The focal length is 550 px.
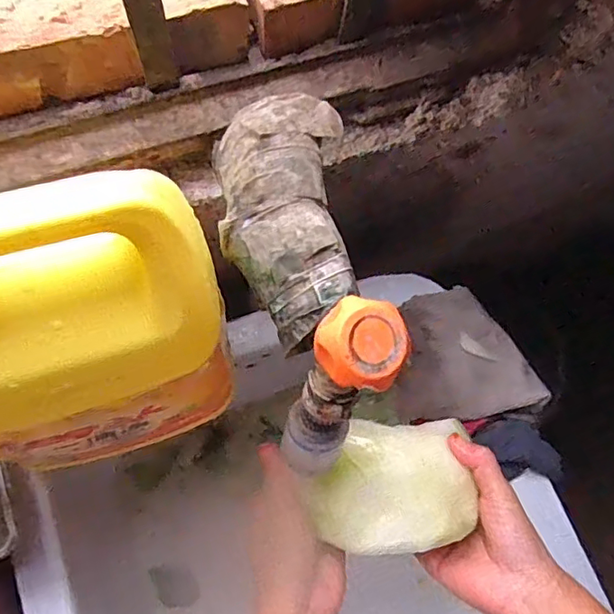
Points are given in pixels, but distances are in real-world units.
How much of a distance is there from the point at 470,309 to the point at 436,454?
0.17m

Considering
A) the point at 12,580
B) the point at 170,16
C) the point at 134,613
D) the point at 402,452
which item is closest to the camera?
the point at 170,16

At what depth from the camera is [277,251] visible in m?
0.29

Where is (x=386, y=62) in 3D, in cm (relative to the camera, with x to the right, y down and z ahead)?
(6.0, -18.2, 41.3)

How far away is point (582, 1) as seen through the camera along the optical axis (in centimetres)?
38.4

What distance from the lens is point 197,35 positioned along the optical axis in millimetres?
369

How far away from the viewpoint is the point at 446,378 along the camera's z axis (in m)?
0.54

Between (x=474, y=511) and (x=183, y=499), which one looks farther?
(x=183, y=499)

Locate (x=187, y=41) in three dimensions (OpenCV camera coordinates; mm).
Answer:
(-80, -177, 370)

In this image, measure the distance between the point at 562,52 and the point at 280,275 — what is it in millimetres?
304

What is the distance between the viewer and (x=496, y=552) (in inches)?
15.62

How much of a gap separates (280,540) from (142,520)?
0.29m

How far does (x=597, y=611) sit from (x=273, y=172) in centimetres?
34.7

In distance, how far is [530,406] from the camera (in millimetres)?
508

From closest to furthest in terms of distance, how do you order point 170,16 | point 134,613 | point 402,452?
point 170,16
point 402,452
point 134,613

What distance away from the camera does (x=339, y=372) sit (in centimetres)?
24.6

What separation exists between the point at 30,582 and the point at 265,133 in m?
0.40

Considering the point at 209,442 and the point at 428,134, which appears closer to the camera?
the point at 428,134

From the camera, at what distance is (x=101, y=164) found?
373 mm

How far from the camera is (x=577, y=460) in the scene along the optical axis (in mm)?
1492

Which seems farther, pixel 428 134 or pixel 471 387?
pixel 471 387

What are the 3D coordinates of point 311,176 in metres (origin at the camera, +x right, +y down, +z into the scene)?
(0.003, -0.072, 0.304)

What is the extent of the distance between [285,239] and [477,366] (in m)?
0.30
